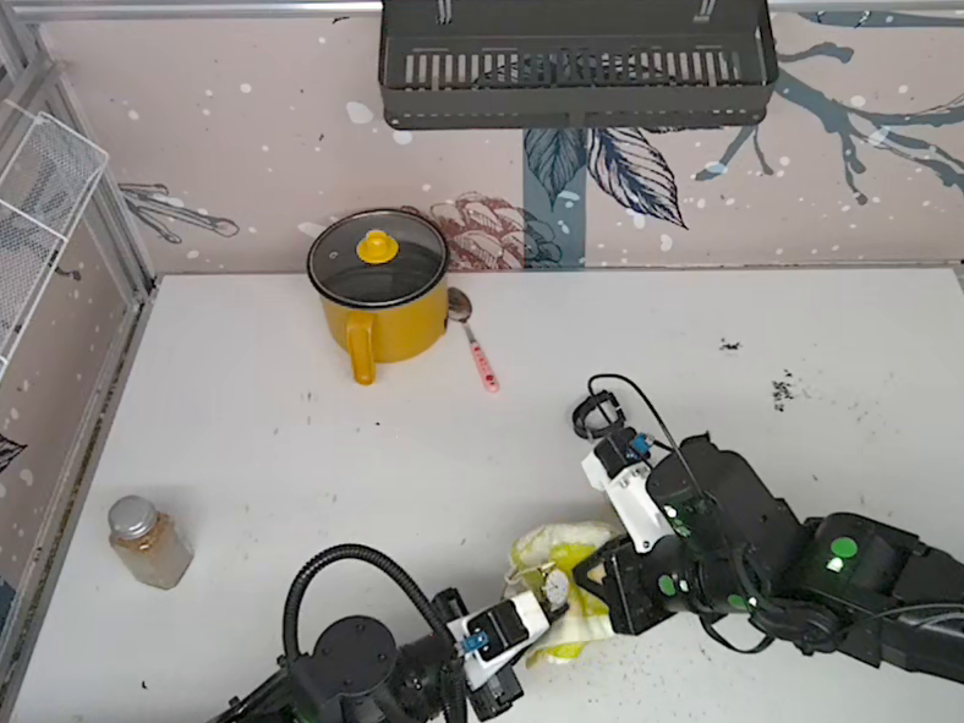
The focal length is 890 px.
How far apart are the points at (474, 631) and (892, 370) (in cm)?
73.7
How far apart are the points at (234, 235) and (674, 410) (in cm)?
64.3
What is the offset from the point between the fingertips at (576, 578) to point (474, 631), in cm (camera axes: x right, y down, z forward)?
-8.1, 0.2, -13.8
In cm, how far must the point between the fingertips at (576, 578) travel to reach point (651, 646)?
18.9
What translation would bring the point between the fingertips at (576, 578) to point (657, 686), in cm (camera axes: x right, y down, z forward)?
8.7, 13.6, 11.2
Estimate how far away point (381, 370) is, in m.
1.088
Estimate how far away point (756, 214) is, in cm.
120.6
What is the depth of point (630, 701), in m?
0.863
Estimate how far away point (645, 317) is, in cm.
119.2
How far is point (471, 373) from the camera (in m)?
1.118
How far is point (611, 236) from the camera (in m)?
1.228
